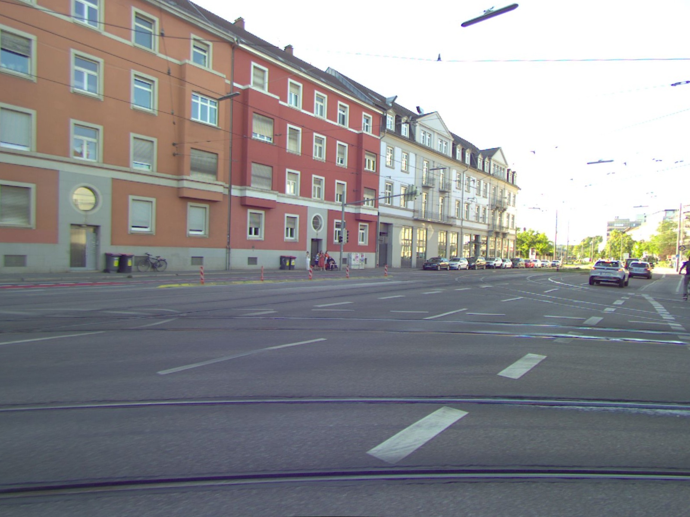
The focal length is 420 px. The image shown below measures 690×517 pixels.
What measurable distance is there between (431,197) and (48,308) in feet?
155

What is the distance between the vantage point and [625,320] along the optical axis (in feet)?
32.5

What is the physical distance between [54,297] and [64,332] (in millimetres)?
5312

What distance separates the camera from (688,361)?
6.12 meters

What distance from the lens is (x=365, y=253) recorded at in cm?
4186

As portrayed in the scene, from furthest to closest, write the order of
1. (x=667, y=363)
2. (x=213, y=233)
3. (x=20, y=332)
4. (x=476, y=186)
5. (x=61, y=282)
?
(x=476, y=186) > (x=213, y=233) > (x=61, y=282) > (x=20, y=332) > (x=667, y=363)

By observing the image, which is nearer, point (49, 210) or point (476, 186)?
point (49, 210)

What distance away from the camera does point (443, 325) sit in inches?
347

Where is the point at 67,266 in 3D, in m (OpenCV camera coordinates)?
(-14.40, 0.40, 21.72)

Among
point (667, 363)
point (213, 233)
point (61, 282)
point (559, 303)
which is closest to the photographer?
point (667, 363)

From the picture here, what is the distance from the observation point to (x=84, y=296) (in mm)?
11310

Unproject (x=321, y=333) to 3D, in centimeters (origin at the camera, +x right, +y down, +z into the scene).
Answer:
(-40, 125, 734)

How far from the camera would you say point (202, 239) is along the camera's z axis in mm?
27521

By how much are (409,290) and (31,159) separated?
61.8ft

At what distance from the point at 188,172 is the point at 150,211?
130 inches

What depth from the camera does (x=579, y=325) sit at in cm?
916

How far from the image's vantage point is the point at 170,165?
84.0ft

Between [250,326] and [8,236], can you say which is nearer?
[250,326]

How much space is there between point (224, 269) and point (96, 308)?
17462 mm

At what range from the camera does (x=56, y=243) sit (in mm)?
21014

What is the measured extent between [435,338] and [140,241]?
21872 millimetres

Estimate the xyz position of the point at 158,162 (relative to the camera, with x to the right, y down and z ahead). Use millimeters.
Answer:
(-11070, -5472, 24992)
